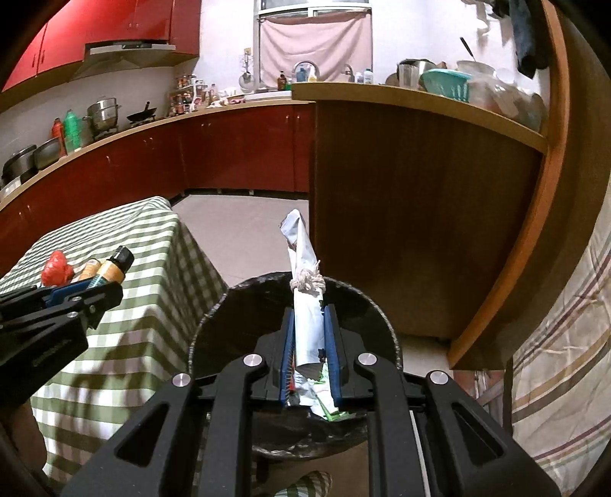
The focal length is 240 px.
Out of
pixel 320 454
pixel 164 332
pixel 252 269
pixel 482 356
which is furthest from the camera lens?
pixel 252 269

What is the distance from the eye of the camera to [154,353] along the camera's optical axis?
14.4 cm

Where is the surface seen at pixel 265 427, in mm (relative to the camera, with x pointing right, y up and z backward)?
(-45, -174, -192)

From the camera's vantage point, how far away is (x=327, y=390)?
0.841 ft

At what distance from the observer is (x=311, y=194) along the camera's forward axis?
0.550 m

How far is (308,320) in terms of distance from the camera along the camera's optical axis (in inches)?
4.61

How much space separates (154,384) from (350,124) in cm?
50.2

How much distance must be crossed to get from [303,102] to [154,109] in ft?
4.396

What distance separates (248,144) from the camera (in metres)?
1.578

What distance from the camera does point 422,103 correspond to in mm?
328

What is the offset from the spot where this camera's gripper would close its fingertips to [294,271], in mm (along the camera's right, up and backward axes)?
(-10, 28, -14)

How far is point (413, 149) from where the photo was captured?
0.410 meters

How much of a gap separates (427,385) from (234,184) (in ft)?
6.541

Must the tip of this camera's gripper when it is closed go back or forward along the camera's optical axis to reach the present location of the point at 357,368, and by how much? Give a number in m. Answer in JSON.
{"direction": "back", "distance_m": 0.056}

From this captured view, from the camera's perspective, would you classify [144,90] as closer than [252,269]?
No

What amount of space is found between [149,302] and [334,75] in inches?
87.25

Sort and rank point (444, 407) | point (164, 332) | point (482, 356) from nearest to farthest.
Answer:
point (444, 407) → point (164, 332) → point (482, 356)

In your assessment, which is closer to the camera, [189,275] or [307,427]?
[307,427]

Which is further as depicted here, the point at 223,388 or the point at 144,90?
the point at 144,90

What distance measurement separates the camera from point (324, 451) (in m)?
0.140

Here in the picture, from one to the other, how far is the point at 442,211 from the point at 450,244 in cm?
9.6

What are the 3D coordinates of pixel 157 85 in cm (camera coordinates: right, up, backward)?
(-155.0, 175.2, -150.6)

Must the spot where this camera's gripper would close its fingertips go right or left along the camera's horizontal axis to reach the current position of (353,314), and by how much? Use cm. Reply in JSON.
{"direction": "right", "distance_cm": 5.4}

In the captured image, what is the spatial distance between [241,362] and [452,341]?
2.944 feet

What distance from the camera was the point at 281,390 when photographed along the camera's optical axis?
0.066 m

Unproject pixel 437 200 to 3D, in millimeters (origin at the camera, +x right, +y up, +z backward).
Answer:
(286, 127, -458)

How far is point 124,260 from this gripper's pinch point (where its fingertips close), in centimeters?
15.2
